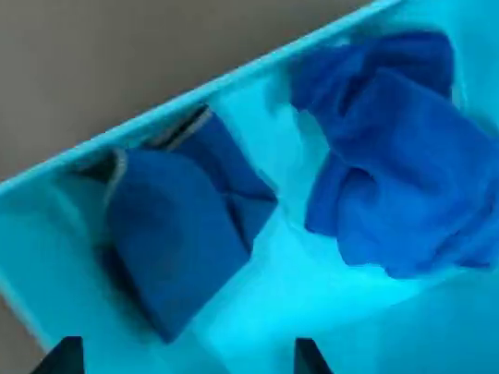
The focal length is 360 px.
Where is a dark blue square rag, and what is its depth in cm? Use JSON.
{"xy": [408, 191], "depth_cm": 21.1}
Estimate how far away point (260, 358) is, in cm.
30.2
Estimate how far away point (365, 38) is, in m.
0.24
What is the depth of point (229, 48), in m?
0.24
